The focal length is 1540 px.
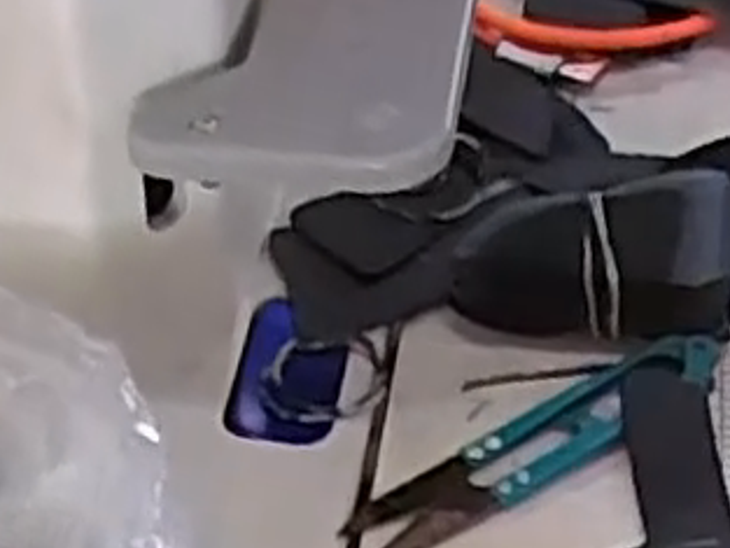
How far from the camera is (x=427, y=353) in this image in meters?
0.41

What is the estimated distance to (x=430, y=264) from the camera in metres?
0.43

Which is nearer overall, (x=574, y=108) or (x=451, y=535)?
(x=451, y=535)

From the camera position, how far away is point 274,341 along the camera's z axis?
41.6cm

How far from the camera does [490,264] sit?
15.65 inches

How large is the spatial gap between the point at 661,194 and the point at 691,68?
0.11 meters

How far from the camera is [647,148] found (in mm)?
467

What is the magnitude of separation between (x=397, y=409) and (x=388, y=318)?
1.29 inches

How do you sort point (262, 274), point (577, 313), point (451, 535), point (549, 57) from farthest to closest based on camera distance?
point (549, 57)
point (262, 274)
point (577, 313)
point (451, 535)

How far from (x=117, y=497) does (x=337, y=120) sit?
9.4 cm

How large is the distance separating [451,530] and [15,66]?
0.15 m

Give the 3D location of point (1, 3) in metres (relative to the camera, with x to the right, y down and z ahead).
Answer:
(-0.077, -0.057, 0.324)

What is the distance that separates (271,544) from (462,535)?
0.149 ft

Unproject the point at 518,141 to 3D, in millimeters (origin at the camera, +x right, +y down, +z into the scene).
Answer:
(47, -40, 468)

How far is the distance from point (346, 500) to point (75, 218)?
94 millimetres

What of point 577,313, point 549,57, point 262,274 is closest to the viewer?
point 577,313

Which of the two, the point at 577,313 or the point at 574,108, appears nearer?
the point at 577,313

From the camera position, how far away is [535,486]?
0.37 m

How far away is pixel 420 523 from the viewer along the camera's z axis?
364 millimetres

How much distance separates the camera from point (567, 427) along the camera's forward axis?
0.38 meters

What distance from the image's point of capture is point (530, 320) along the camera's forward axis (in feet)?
1.33

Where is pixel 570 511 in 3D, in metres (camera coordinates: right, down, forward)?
(0.048, 0.056, 0.363)
